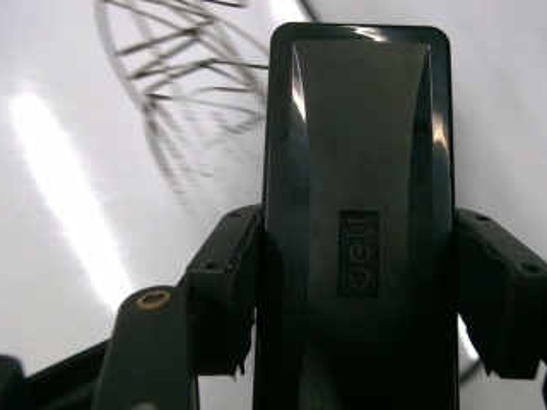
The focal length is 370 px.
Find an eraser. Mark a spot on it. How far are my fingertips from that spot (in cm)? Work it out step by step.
Where the fingertips would meet: pixel (344, 233), depth ≈ 11.2 cm
Eraser: pixel (356, 214), depth ≈ 7.8 cm
Forward = object depth − fingertip depth = 7.8 − 11.2 = -3.4 cm
Right of the fingertips ≈ 0.0 cm
Down from the fingertips ≈ -0.6 cm
Straight-line distance = √(forward² + right² + down²) = √((-3.4)² + 0.0² + (-0.6)²) = 3.5 cm
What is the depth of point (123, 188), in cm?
11.6
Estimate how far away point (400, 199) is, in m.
0.078
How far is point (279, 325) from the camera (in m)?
0.076
